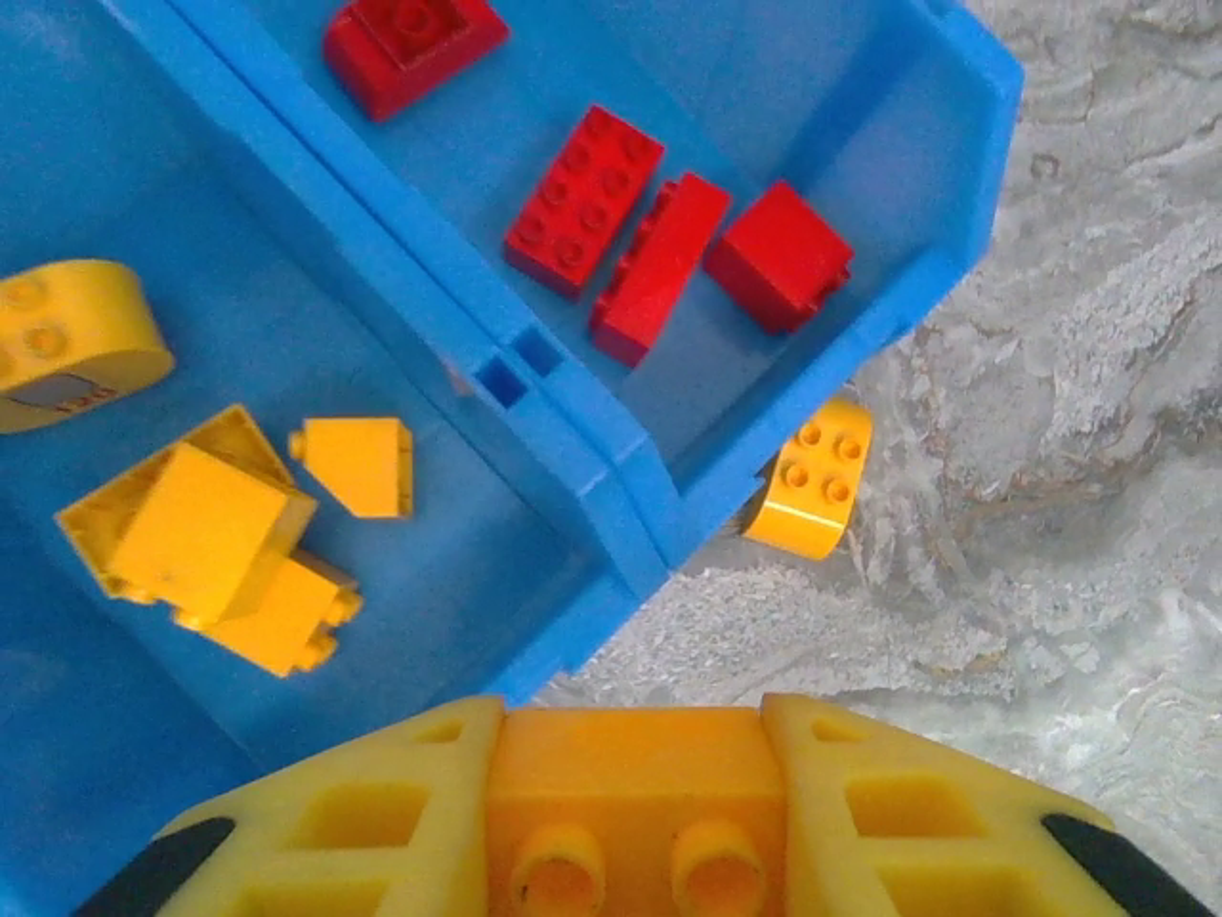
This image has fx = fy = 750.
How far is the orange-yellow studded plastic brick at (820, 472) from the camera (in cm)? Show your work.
Real span: about 6.0 cm
Edge pixels: (786, 550), (851, 403)
Apparent span = sqrt((851 - 786)^2 + (550 - 403)^2) = 161 px
Distance from the camera = focal length * real span / apparent span = 750 * 6.0 / 161 = 28.0 cm
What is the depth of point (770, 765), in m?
0.08
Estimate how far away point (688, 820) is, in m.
0.07
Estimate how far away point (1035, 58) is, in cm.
32.9
